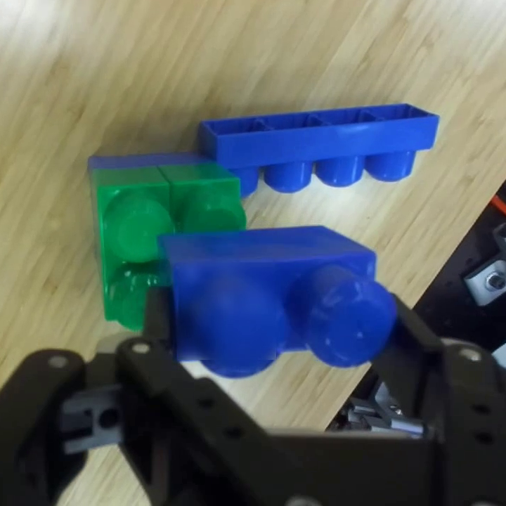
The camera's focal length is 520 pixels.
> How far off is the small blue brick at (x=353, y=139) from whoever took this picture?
273 millimeters
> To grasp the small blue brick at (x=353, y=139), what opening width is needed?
39 millimeters
